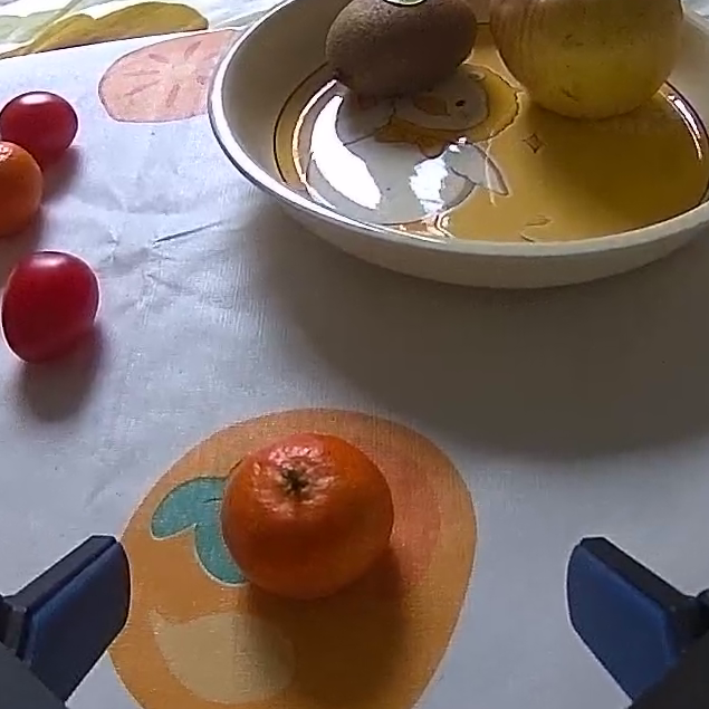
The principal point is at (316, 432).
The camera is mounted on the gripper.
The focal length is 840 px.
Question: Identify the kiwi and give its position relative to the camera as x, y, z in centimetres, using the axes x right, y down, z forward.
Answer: (2.3, -11.7, 29.3)

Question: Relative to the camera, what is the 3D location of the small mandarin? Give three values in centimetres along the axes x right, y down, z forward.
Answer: (-0.7, 3.5, 17.6)

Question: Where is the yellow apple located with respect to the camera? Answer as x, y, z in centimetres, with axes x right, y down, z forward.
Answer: (8.3, -10.7, 25.4)

